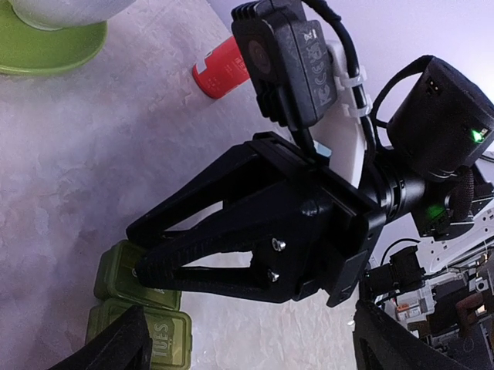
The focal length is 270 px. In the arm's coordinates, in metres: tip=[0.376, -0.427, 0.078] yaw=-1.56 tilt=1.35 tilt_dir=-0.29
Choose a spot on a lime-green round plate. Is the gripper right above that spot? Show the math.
Lime-green round plate: at (32, 50)
Going straight down, the gripper lands at: (181, 331)
Offset right in the image ≈ -0.144 m
Offset up in the image ≈ 0.119 m
Image right, in the arm's axes = (cos(yaw), sin(yaw)) = (cos(-1.56), sin(-1.56)) = (0.011, -1.000)
Image up, in the arm's axes = (-sin(yaw), cos(yaw)) = (1.000, 0.011)
Move = offset right × image right + offset up × image up = -0.144 × (0.011, -1.000) + 0.119 × (1.000, 0.011) = (0.117, 0.145) m
New position = tip + move = (0.376, -0.427) + (0.117, 0.145) = (0.493, -0.282) m
Length of the move = √(0.117² + 0.145²) = 0.186 m
Lined up (within 0.02 m)? 0.186 ≥ 0.02, so no
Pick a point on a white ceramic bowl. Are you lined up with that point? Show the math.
White ceramic bowl: at (43, 15)
Going straight down, the gripper lands at: (181, 331)
Offset right in the image ≈ -0.148 m
Offset up in the image ≈ 0.119 m
Image right, in the arm's axes = (cos(yaw), sin(yaw)) = (cos(-1.56), sin(-1.56)) = (0.011, -1.000)
Image up, in the arm's axes = (-sin(yaw), cos(yaw)) = (1.000, 0.011)
Move = offset right × image right + offset up × image up = -0.148 × (0.011, -1.000) + 0.119 × (1.000, 0.011) = (0.117, 0.149) m
New position = tip + move = (0.376, -0.427) + (0.117, 0.149) = (0.493, -0.278) m
Length of the move = √(0.117² + 0.149²) = 0.189 m
Lined up (within 0.02 m)? 0.189 ≥ 0.02, so no
